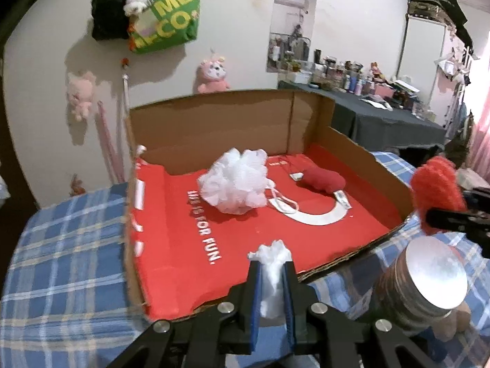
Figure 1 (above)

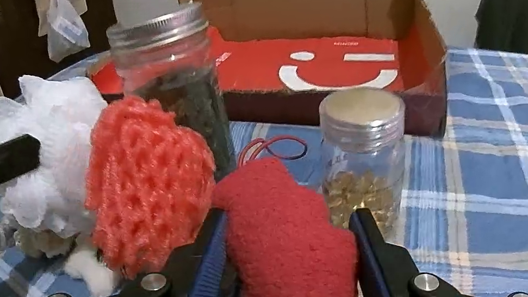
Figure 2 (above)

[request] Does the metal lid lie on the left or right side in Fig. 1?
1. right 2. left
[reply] 1
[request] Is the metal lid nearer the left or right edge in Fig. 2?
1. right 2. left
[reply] 1
